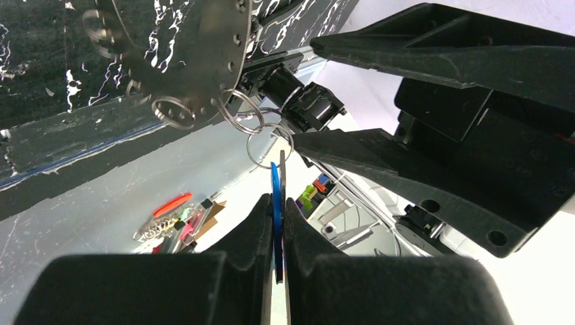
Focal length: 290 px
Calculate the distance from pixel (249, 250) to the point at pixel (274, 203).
About 0.036 m, straight-line.
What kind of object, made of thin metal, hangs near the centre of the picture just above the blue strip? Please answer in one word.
Ring
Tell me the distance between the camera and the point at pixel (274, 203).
Looks like 0.113 m.
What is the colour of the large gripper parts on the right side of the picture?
The large gripper parts on the right side are black.
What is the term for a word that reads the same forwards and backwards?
A palindrome
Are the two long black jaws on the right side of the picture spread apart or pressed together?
Spread apart
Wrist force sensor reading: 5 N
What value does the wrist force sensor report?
5 N
